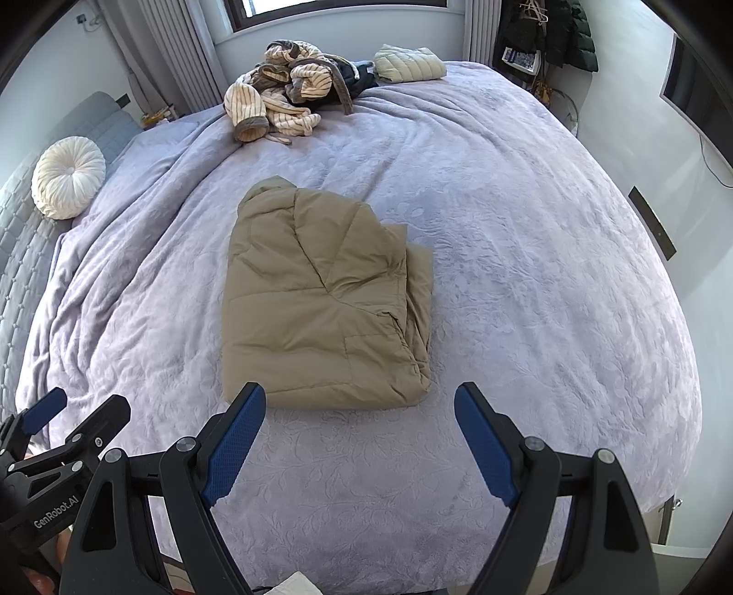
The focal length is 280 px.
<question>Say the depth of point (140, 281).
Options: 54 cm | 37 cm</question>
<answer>54 cm</answer>
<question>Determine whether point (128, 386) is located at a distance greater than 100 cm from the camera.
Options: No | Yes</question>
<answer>No</answer>
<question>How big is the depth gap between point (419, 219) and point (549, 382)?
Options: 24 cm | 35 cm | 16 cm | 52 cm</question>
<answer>16 cm</answer>
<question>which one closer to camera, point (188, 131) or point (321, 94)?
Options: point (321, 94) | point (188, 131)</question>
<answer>point (321, 94)</answer>
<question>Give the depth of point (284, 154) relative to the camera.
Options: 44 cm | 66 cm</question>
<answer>66 cm</answer>
